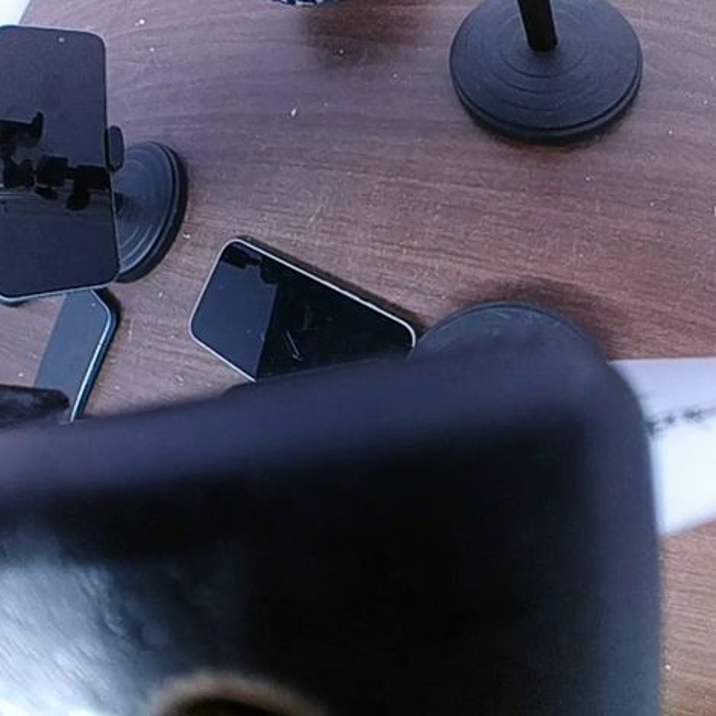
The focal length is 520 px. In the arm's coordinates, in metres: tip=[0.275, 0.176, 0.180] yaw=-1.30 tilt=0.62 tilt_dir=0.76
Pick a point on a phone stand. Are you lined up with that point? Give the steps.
Phone stand: at (543, 75)
Where the gripper would land if it went straight down: (510, 491)
Offset right in the picture: about 0.036 m
Offset up in the picture: about 0.218 m
Picture right, in the arm's axes = (cos(yaw), sin(yaw)) = (cos(-1.30), sin(-1.30)) = (0.267, -0.964)
Picture up, in the arm's axes = (-sin(yaw), cos(yaw)) = (0.964, 0.267)
Move = offset right * picture right + offset up * picture up = 0.036 * (0.267, -0.964) + 0.218 * (0.964, 0.267) = (0.220, 0.024) m
Goal = tip + move = (0.275, 0.176) + (0.220, 0.024) = (0.495, 0.200) m
Length of the move = sqrt(0.220^2 + 0.024^2) = 0.221 m
Lined up (within 0.02 m)? 0.221 >= 0.02, so no
